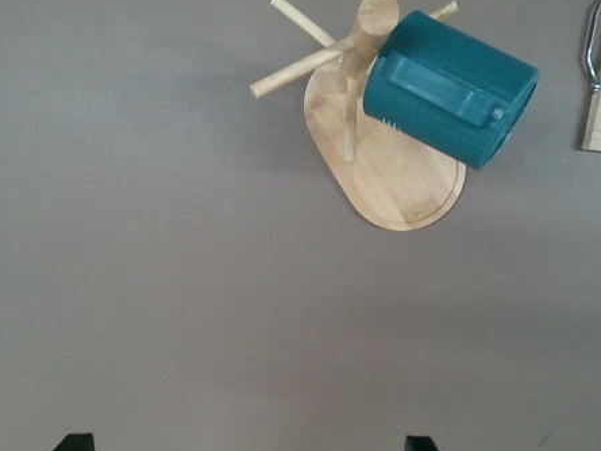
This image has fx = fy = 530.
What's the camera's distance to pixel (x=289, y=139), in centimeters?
61

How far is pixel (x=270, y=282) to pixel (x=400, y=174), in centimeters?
20

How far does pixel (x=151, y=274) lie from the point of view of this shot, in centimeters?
63

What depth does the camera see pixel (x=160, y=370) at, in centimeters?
65

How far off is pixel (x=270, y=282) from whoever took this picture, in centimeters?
63

